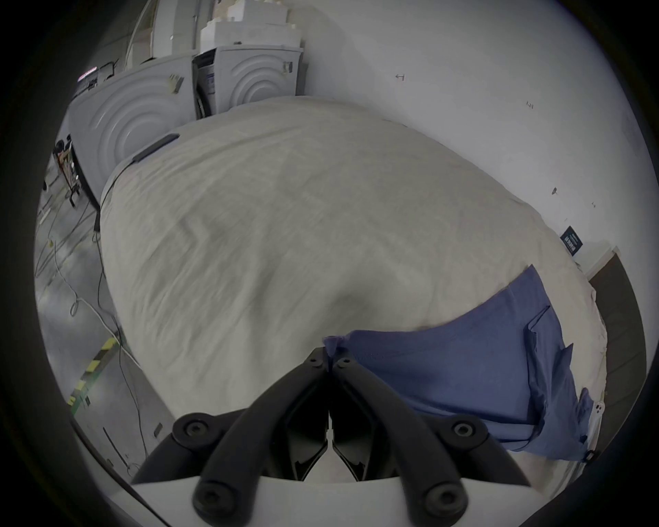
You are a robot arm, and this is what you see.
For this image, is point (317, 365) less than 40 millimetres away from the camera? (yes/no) No
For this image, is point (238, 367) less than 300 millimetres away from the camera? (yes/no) Yes
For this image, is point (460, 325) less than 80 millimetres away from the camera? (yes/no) No
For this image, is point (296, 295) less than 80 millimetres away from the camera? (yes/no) No
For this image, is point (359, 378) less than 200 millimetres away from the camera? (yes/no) Yes
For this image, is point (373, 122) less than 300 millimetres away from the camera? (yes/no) No
